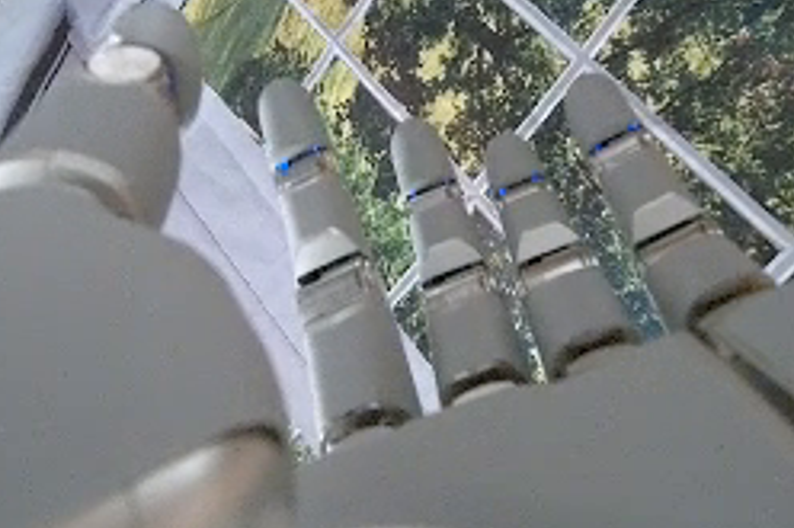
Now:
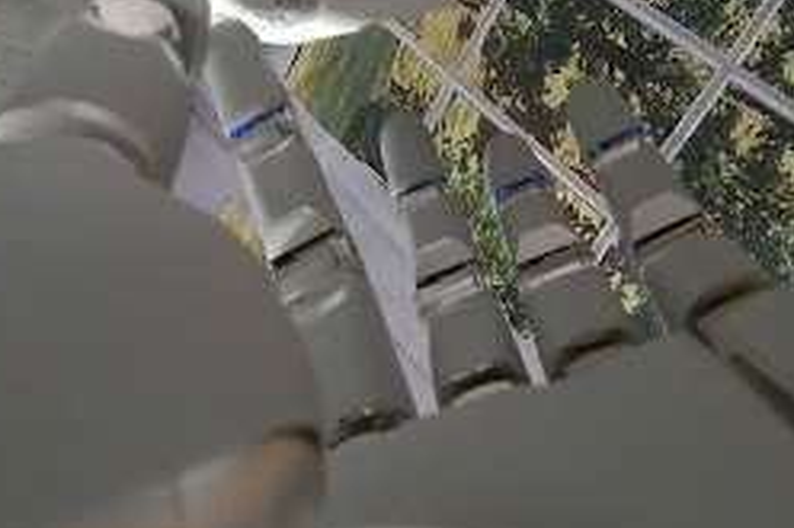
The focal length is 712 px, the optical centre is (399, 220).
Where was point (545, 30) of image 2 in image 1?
[424, 6]
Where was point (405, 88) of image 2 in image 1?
[288, 48]
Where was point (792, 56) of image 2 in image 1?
[636, 54]
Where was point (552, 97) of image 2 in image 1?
[425, 71]
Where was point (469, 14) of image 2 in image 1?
out of view
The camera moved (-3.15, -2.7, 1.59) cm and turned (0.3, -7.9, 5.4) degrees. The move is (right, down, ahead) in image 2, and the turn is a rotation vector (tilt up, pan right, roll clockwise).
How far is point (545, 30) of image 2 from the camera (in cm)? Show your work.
In image 1: (424, 6)
Lens distortion: small, but non-square pixels can throw off triangulation
Depth by eye ≈ 59.9 cm
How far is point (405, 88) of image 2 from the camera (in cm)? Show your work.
In image 1: (288, 48)
Lens distortion: small, but non-square pixels can throw off triangulation
Depth by eye ≈ 69.1 cm
